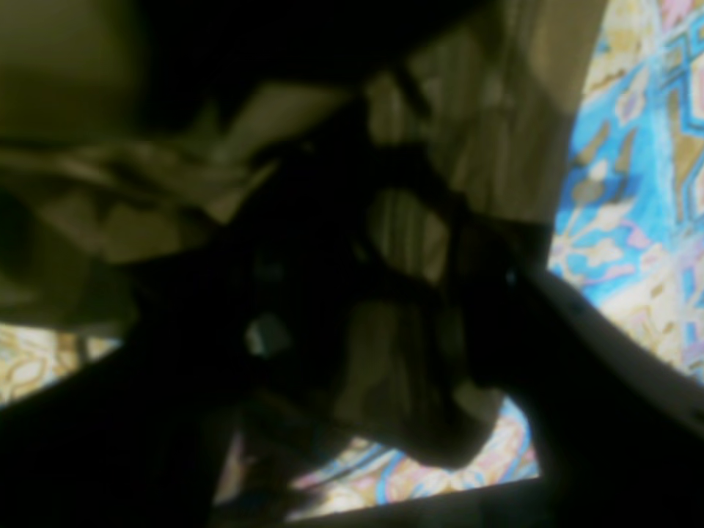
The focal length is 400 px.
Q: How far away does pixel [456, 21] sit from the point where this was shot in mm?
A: 92 millimeters
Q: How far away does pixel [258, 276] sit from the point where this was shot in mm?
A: 106 millimeters
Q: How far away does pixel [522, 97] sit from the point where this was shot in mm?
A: 100 millimeters
